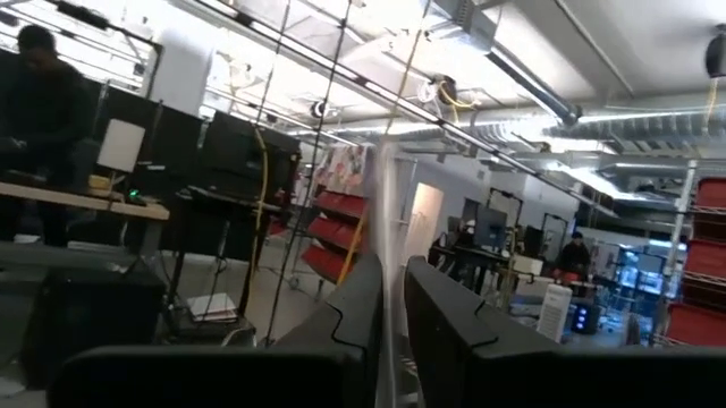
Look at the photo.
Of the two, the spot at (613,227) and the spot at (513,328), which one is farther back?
The spot at (613,227)
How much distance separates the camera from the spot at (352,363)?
4 cm
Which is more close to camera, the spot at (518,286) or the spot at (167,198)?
The spot at (167,198)
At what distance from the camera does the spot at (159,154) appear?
244 cm
